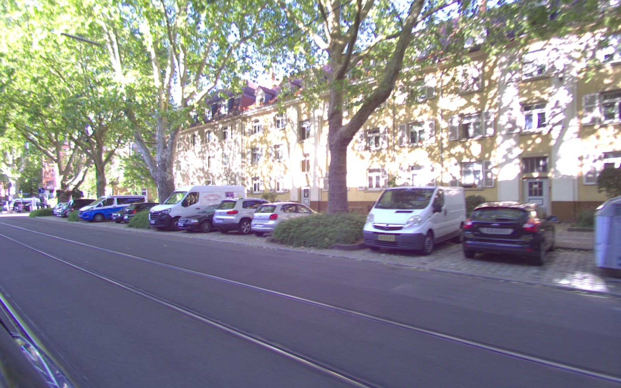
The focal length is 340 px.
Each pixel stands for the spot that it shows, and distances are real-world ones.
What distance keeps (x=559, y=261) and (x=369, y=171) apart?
17508 millimetres

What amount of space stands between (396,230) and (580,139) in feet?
47.2

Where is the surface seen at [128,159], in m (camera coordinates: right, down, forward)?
(-26.33, -4.81, 49.03)

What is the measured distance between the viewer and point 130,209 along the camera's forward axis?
23416 mm

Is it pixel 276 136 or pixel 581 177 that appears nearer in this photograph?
pixel 581 177

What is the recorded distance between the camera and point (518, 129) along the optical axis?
1886 cm

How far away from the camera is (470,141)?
2068 cm

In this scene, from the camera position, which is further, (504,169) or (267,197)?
(267,197)

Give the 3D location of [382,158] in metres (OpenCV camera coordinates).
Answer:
(5.23, -2.50, 24.74)

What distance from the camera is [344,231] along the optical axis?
1088 cm

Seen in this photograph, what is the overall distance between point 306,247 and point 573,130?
51.8 feet

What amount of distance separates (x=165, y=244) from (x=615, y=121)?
25060 millimetres

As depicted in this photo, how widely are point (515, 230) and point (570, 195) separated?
12896 mm

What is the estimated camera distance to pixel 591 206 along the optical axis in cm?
1689

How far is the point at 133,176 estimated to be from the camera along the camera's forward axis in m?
49.0

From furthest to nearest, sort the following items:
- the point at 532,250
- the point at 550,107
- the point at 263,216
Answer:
the point at 550,107, the point at 263,216, the point at 532,250

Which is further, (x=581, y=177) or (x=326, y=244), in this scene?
(x=581, y=177)

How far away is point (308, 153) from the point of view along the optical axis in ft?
96.7

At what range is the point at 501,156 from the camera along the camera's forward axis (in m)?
19.4

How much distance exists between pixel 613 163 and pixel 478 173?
20.3 feet

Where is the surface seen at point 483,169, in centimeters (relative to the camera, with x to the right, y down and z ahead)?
(1030, -143, 2020)

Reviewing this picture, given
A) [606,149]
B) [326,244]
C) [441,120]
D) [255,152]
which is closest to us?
[326,244]

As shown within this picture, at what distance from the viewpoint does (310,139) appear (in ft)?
96.0
